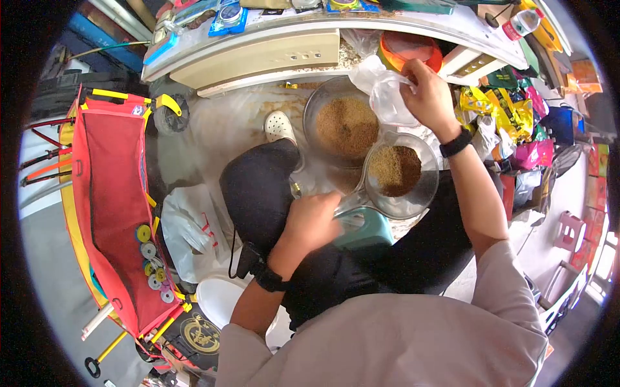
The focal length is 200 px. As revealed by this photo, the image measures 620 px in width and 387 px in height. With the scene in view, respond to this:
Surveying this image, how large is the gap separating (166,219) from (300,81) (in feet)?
2.674

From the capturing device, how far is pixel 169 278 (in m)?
0.630

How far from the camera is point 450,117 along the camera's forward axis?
0.808 feet

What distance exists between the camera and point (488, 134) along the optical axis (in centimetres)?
60.9

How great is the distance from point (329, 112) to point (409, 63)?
527mm

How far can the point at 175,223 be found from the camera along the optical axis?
65.6 centimetres

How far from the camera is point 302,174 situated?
801mm

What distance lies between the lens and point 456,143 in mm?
257

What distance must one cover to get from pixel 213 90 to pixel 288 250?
0.739 metres

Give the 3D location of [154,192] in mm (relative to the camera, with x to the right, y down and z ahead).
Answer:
(-960, 20, 836)

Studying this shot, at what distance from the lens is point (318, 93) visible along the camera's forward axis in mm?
646

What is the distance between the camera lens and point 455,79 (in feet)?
2.017

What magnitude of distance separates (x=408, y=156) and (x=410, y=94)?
168 millimetres

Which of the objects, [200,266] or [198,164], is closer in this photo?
[200,266]

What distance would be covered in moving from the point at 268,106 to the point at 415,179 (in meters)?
0.647

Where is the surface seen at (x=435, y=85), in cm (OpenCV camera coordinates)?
(17.0, -15.6, 22.9)

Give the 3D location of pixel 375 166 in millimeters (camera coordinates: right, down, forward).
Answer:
(122, -52, 431)

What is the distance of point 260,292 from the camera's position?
28.8 cm

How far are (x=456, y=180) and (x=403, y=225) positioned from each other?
599 millimetres
